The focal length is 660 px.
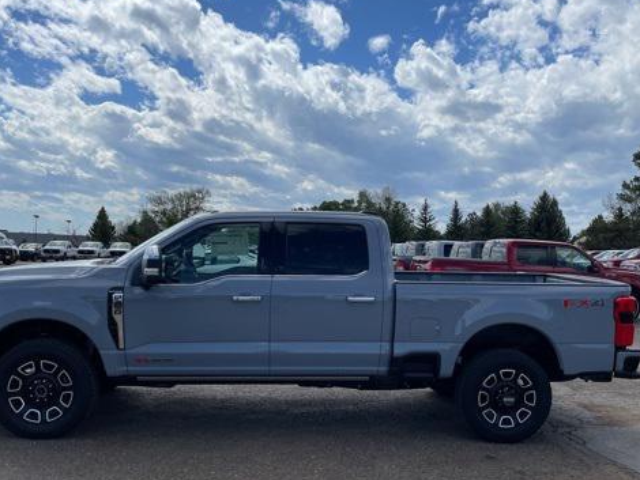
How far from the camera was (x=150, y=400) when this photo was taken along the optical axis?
7.15m

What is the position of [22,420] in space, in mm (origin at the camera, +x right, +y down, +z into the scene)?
(-2534, 1544, 5552)

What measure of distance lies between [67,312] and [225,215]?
5.21ft

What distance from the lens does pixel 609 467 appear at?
17.1ft

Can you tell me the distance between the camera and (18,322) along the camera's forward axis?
5659 mm

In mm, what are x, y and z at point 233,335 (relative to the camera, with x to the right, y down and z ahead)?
(-752, 831, 5689)

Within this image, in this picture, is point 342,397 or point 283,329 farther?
point 342,397

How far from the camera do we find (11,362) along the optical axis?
555cm

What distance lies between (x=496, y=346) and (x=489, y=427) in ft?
2.59

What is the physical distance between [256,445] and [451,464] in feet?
5.39

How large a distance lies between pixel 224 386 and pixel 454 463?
3.43 metres

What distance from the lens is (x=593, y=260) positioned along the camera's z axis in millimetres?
14059

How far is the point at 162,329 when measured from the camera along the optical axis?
5.66 meters

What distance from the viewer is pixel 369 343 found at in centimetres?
574

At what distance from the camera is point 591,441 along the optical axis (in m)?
5.95

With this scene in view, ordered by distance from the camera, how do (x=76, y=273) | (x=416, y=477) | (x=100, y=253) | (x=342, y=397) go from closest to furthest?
(x=416, y=477) → (x=76, y=273) → (x=342, y=397) → (x=100, y=253)

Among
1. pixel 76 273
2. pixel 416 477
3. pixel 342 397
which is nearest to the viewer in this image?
pixel 416 477

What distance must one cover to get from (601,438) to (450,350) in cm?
174

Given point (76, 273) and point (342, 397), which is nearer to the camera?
point (76, 273)

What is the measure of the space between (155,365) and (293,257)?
1.52 meters

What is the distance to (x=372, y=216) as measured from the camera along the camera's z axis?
20.0 ft

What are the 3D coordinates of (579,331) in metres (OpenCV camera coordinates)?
(2.33, 0.82, 5.87)

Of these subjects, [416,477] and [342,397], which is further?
[342,397]
